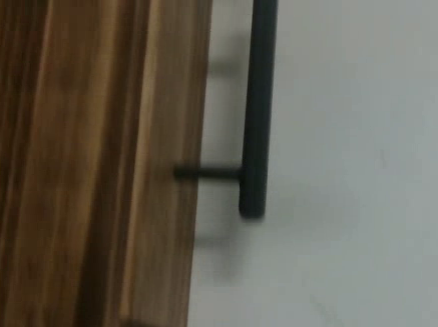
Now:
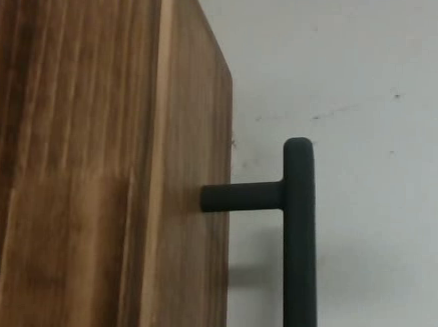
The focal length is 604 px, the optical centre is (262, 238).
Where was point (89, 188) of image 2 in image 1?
out of view
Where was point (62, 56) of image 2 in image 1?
out of view
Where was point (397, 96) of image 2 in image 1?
out of view
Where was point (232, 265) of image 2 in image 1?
[210, 62]
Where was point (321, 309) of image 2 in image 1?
[278, 95]
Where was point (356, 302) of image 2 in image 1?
[305, 91]
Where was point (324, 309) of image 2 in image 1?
[280, 95]
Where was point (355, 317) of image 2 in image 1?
[303, 101]
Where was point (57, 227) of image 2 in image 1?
out of view
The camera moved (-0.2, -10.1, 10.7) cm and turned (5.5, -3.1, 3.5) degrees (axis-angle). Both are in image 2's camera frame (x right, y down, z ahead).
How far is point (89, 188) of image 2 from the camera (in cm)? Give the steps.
In image 1: out of view, so can't triangulate
Depth by eye ~ 22.6 cm
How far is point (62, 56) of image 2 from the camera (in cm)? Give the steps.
In image 1: out of view, so can't triangulate
Depth by eye ~ 24.7 cm
